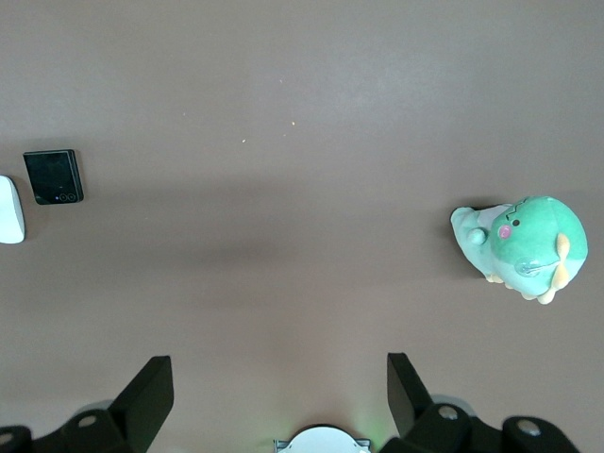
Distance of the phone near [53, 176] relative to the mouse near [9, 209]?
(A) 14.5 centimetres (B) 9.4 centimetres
(B) 9.4 centimetres

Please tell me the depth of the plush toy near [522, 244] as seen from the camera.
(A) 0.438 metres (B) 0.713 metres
(A) 0.438 metres

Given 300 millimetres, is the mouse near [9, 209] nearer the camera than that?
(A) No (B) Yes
(A) No

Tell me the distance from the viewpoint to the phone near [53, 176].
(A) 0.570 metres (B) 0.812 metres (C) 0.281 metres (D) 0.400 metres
(A) 0.570 metres

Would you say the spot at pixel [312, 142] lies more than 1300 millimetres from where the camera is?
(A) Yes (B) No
(B) No

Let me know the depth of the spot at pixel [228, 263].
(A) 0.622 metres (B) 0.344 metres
(A) 0.622 metres

